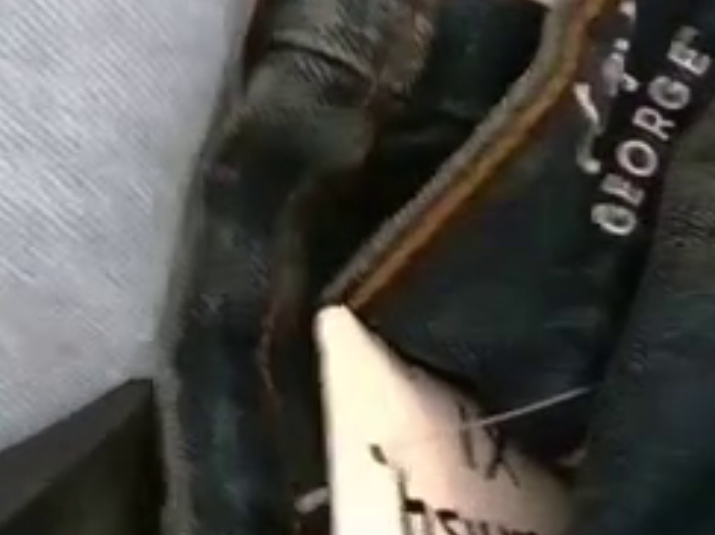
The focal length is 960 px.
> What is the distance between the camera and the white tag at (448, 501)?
~12.0 cm.
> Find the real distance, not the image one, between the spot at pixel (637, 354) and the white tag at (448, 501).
~3.0 cm.
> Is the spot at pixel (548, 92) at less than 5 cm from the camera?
No.
